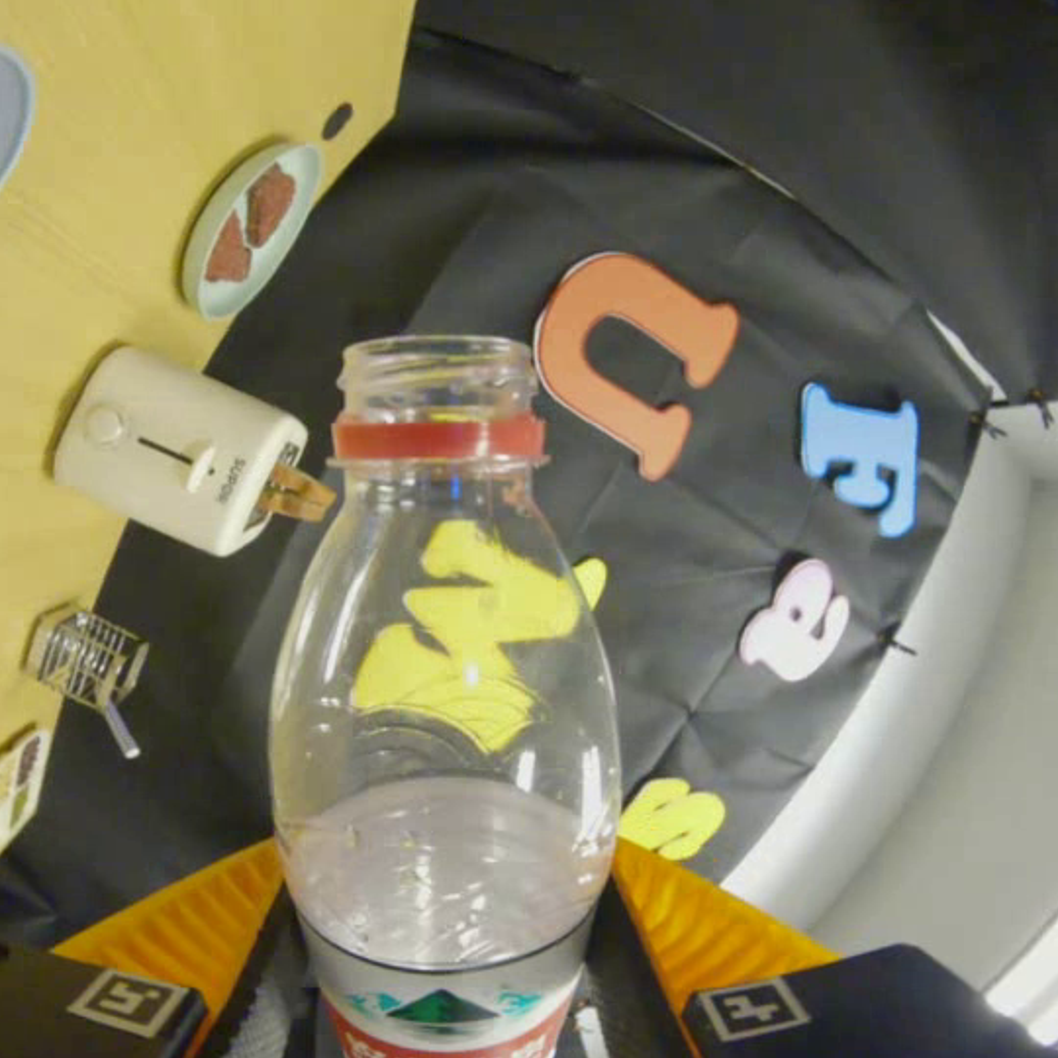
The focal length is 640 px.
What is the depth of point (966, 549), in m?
1.299
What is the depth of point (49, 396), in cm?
36.0
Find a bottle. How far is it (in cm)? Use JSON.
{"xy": [443, 757], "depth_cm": 8.6}
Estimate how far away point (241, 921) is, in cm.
9.3
